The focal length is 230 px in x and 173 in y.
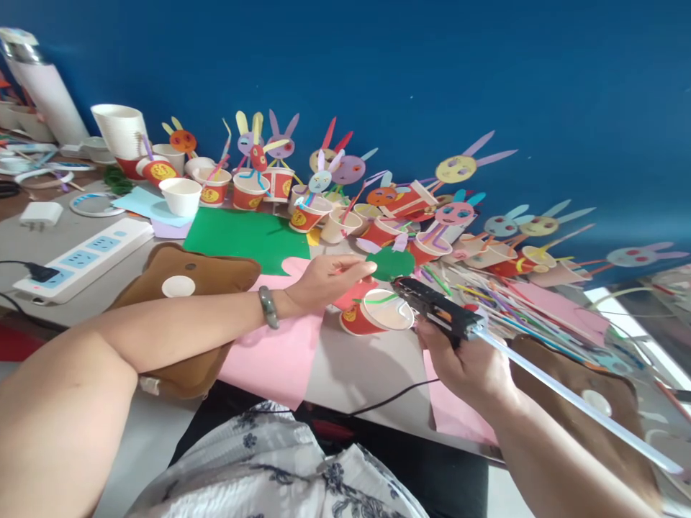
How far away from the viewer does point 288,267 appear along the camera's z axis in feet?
1.317

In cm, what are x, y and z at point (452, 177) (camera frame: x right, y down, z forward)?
(17.5, -18.8, 47.2)

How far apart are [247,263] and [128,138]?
381 mm

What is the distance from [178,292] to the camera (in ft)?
0.765

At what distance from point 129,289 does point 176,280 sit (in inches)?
2.70

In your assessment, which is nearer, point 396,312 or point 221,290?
point 221,290

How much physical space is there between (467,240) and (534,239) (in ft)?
0.429

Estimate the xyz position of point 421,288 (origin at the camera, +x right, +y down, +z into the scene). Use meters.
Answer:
(0.069, 0.039, 0.256)

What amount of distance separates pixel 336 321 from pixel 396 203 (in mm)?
320

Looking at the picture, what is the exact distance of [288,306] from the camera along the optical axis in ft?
0.813

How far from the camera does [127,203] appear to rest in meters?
0.340

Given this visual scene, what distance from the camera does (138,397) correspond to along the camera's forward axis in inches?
22.74

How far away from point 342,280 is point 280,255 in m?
0.200

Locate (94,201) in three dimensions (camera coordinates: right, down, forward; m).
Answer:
(-0.459, -0.146, 0.314)

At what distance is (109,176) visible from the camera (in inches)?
12.94

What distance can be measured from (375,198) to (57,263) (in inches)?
20.90

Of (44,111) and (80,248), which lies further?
(44,111)

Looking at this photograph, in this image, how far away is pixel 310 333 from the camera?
1.102 ft

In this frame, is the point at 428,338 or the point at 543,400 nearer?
the point at 428,338

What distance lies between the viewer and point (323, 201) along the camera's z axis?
490 millimetres

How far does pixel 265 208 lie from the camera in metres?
0.509
